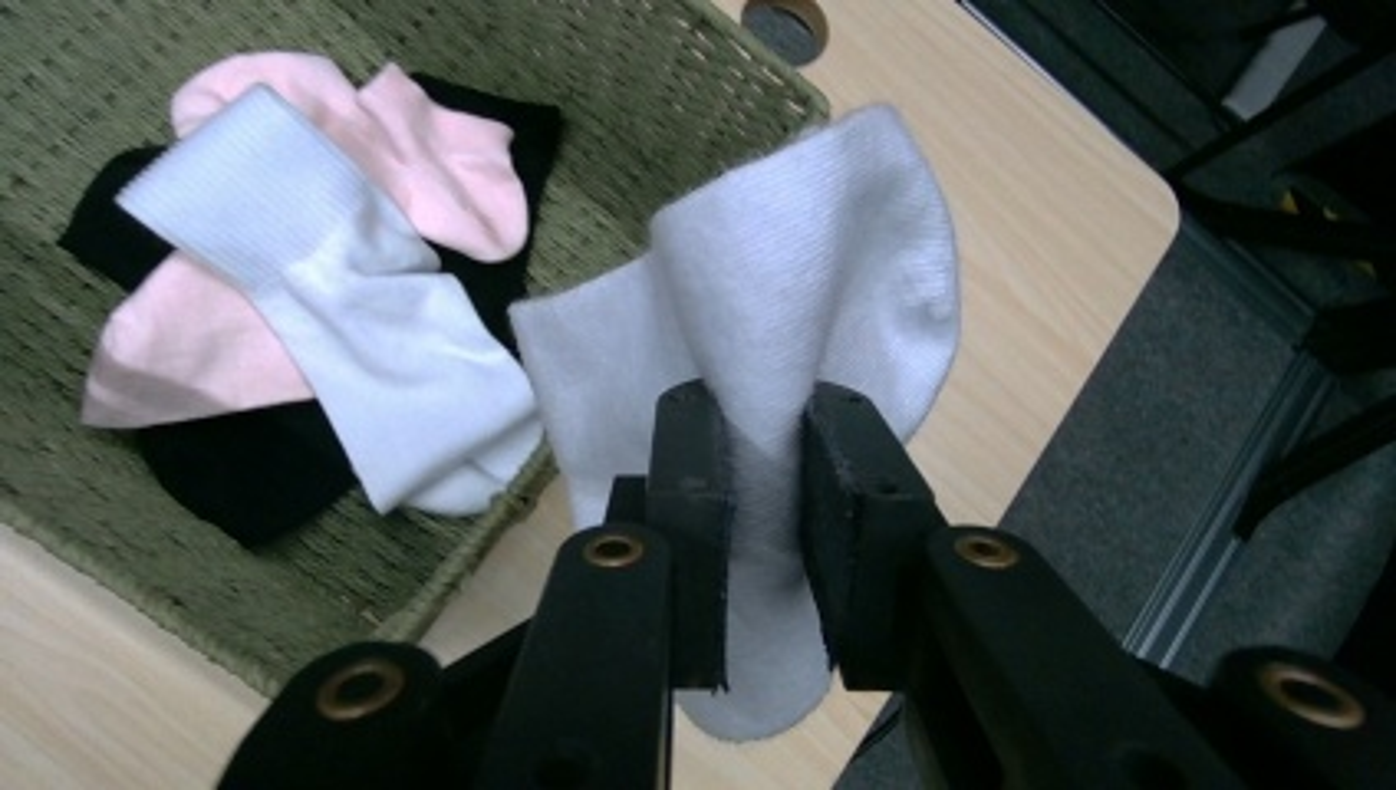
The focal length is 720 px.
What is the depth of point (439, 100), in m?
0.33
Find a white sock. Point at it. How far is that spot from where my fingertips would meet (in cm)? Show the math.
Where the fingertips would meet: pixel (753, 436), depth ≈ 11.2 cm
White sock: pixel (255, 195), depth ≈ 27.7 cm
Ahead = object depth − fingertip depth = 27.7 − 11.2 = 16.5 cm
Right of the fingertips ≈ -18.1 cm
Down from the fingertips ≈ -8.4 cm
Distance = √(ahead² + right² + down²) = √(16.5² + (-18.1)² + (-8.4)²) = 25.9 cm
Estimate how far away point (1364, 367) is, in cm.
118.7
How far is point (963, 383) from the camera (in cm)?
37.9
